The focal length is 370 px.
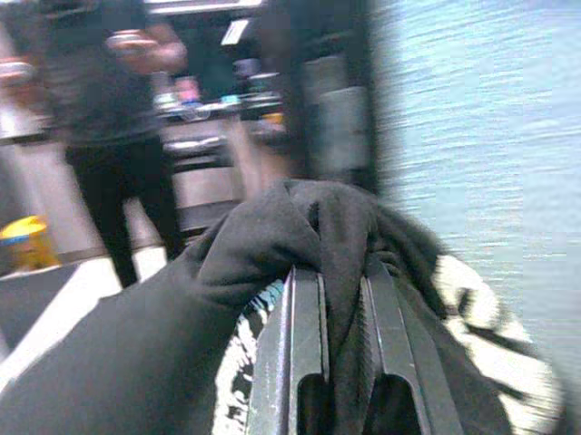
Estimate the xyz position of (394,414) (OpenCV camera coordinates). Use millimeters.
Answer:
(19, 37, 67)

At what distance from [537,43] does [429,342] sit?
0.158 meters

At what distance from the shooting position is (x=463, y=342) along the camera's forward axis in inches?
4.12

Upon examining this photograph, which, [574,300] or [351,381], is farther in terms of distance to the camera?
[574,300]

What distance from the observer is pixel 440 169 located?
17.4cm

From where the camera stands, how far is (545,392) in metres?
0.101

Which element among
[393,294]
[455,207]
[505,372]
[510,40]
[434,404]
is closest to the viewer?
[434,404]

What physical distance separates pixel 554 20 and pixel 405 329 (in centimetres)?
16.6

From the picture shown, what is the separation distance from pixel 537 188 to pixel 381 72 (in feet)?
0.341

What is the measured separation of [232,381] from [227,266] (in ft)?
0.105

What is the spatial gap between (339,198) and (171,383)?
7.8 centimetres

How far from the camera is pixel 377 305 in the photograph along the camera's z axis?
0.079 meters

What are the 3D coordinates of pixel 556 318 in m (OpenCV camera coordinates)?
(0.164, 0.063, 0.223)

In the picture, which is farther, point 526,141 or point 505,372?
point 526,141

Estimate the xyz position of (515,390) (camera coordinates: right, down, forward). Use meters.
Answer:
(0.062, 0.049, 0.101)

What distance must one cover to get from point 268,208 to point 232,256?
17mm

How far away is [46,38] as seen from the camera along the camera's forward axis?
1010 mm

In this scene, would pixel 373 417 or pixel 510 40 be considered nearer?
pixel 373 417

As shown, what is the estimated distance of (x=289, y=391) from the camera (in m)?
0.062

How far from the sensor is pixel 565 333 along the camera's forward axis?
0.228 meters

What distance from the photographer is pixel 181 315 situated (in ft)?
0.368

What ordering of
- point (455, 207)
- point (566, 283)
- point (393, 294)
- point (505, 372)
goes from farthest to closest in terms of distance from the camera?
point (566, 283)
point (455, 207)
point (505, 372)
point (393, 294)

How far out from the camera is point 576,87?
0.172 metres
